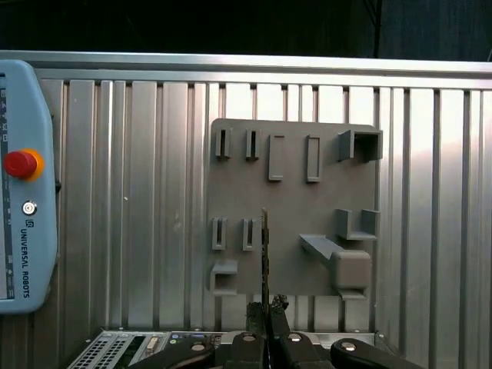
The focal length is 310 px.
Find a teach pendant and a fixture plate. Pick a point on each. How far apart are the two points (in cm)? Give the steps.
Teach pendant: pixel (23, 193), depth ≈ 34.4 cm
Fixture plate: pixel (292, 231), depth ≈ 37.9 cm
Gap across the image ≈ 31.5 cm
Depth gap = 37.9 − 34.4 = 3.5 cm
Distance = √(gap across the image² + depth gap²) = √(31.5² + 3.5²) = 31.7 cm
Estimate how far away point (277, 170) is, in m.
0.37
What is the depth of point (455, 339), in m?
0.39
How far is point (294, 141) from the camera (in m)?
0.38
